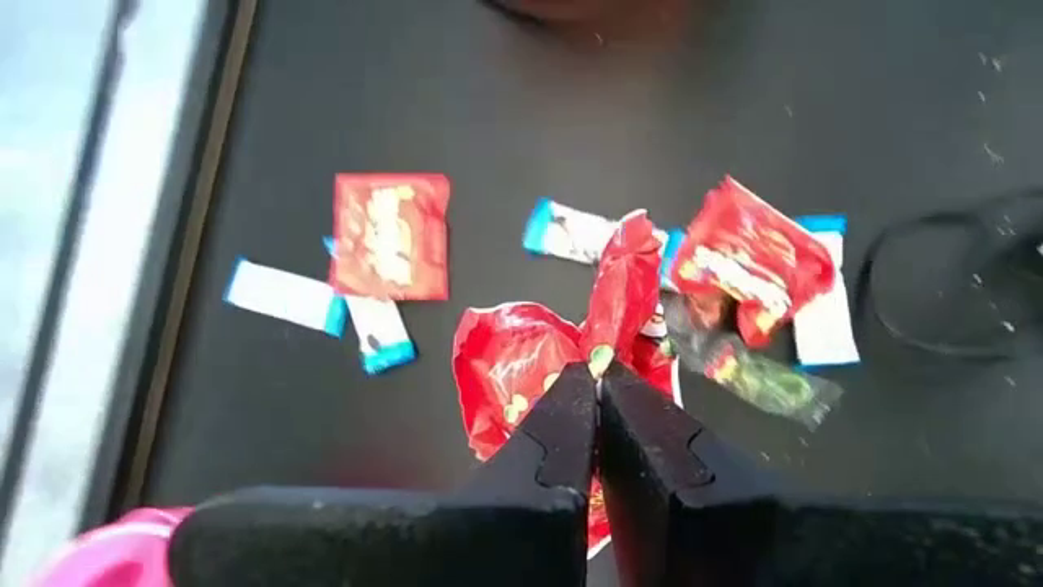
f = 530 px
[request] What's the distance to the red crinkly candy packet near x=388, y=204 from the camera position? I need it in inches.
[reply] 13.8 in, roughly.
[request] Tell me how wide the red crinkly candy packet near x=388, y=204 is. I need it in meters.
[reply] I'd put it at 0.075 m.
